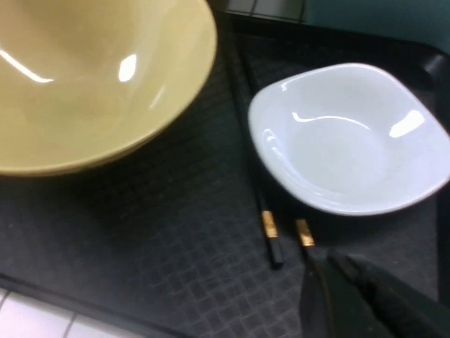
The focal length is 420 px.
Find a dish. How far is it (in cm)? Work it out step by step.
Pixel: (356, 148)
Edge pixels: (266, 167), (432, 115)
Apparent span = √((432 - 266)² + (167 - 115)²) = 174 px
Physical span ≈ 13.0 cm
Distance from the camera = focal length × physical span / apparent span = 420 × 13.0 / 174 = 31.4 cm
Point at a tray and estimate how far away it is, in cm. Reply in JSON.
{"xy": [124, 241], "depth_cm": 30.5}
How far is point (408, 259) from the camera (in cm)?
28.8
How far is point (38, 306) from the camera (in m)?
0.282
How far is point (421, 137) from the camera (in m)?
0.308
